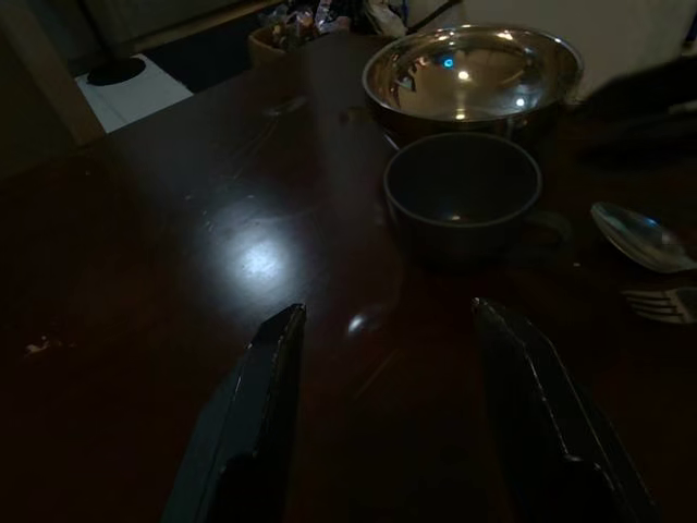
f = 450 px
What depth would a depth sensor at the camera report for the cup located at (464, 195)?
1) 0.538 m 2) 1.511 m 3) 0.902 m 4) 0.321 m
=> 4
Which has the larger distance to the camera, point (335, 99) or point (493, 280)?
1) point (493, 280) 2) point (335, 99)
=> 2
Determine whether point (508, 266) is positioned farther from the camera than point (249, 148).
1) Yes 2) No
=> 2
Point (61, 360) — depth?
1) 0.167 m 2) 0.284 m
=> 2
